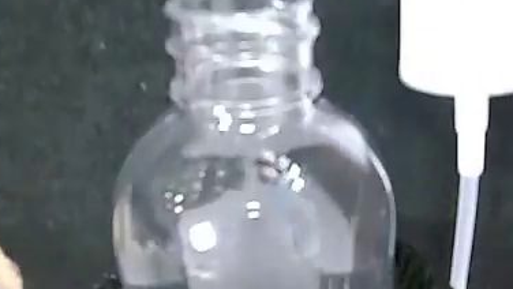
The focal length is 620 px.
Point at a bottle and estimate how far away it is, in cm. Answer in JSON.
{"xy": [254, 214], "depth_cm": 10.1}
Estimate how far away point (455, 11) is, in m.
0.101
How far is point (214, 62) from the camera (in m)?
0.098
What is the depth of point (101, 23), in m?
0.111
